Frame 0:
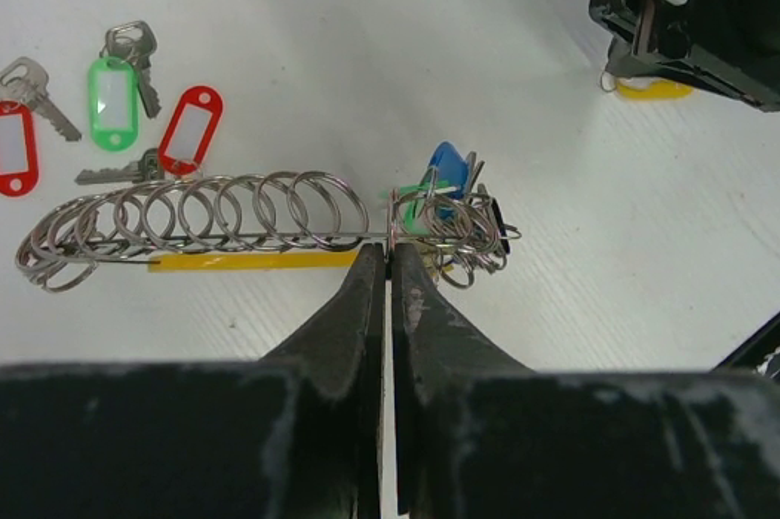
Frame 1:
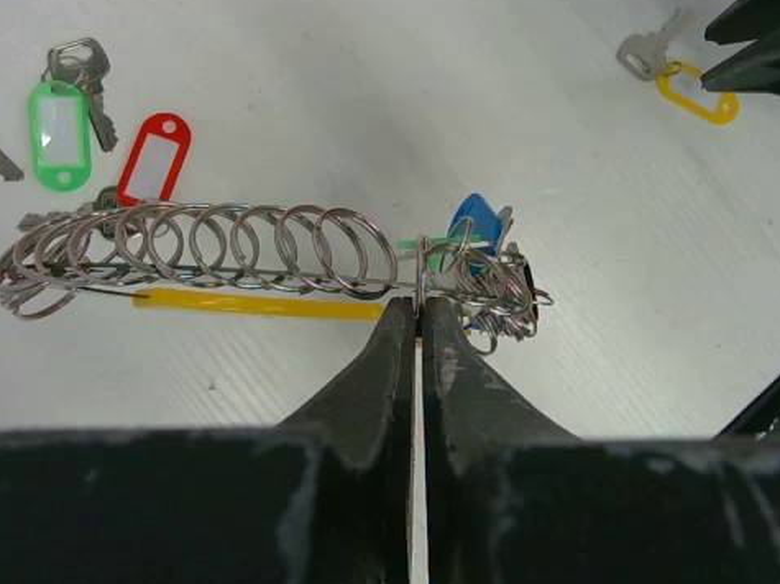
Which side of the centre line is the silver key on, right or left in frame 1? Right
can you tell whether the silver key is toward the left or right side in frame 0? Left
